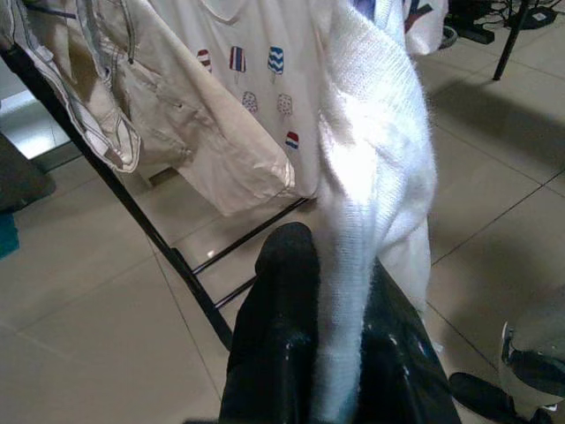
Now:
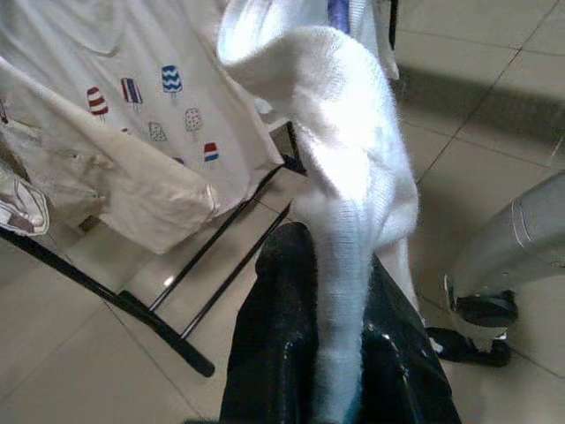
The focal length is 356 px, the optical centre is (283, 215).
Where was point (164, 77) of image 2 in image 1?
[270, 56]
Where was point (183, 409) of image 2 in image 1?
[201, 373]
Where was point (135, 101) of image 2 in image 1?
[238, 69]
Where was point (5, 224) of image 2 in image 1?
[102, 156]
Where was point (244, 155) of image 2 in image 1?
hidden
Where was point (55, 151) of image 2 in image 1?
[164, 98]
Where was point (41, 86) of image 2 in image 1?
[173, 34]
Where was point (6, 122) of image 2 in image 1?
[131, 63]
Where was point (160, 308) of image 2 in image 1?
[200, 275]
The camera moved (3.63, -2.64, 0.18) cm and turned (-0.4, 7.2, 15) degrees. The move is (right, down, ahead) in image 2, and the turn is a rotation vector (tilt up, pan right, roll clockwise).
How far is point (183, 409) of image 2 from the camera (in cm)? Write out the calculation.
Same point in image 1: (201, 373)
Lens distortion: small
Without the rotation = (201, 373) rotated by (0.4, -7.2, -15) degrees = (199, 397)
Disparity in x = 199 - 183 = 16 px
Pixels from centre = 199 - 283 = -84 px
Depth = (focal length · move right - pixels from centre · move ahead) / disparity = (356 · 3.63 - (-84) · 0.18) / 16 = (1292.28 - (-15.12)) / 16 = 1307.4 / 16 = 81.7 cm
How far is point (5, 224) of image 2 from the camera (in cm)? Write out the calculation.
Same point in image 1: (102, 156)
Lens distortion: small
Without the rotation = (102, 156) rotated by (0.4, -7.2, -15) degrees = (31, 208)
Disparity in x = 31 - 5 = 26 px
Pixels from centre = 31 - 283 = -252 px
Depth = (focal length · move right - pixels from centre · move ahead) / disparity = (356 · 3.63 - (-252) · 0.18) / 26 = (1292.28 - (-45.36)) / 26 = 1337.64 / 26 = 51.4 cm
